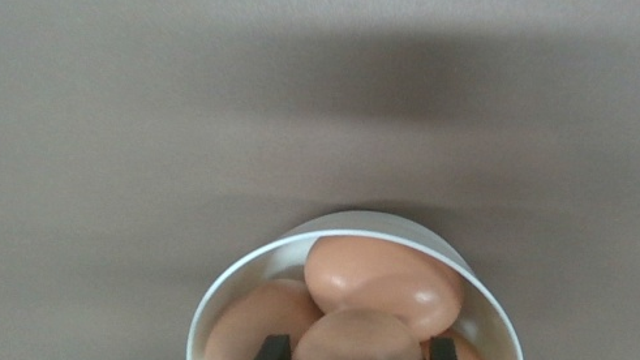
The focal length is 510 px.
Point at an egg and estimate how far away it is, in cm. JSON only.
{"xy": [353, 273], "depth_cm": 16.8}
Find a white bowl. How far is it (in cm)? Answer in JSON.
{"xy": [484, 322], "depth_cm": 19.3}
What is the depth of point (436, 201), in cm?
20.1
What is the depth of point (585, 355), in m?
0.220
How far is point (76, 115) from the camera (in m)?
0.200
